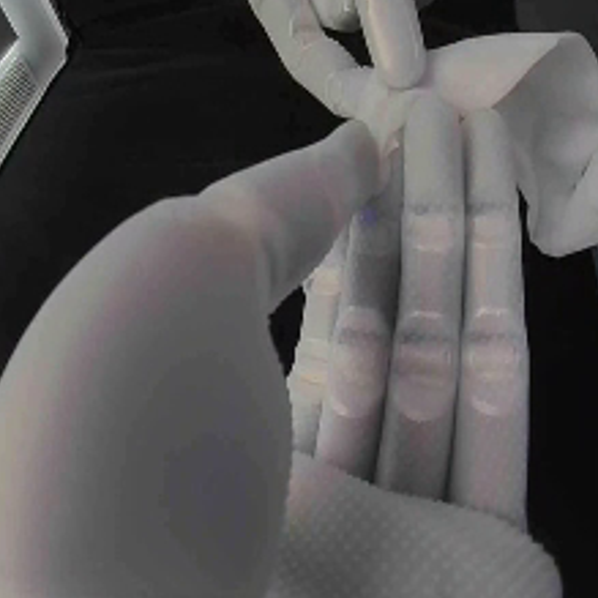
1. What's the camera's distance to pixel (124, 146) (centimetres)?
approximately 97.7 cm
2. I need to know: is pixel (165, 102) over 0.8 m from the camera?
yes
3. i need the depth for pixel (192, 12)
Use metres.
approximately 1.117 m
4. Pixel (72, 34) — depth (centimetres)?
approximately 127.0 cm
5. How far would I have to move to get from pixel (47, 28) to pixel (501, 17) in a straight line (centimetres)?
approximately 169.1 cm
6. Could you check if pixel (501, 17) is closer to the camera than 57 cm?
no
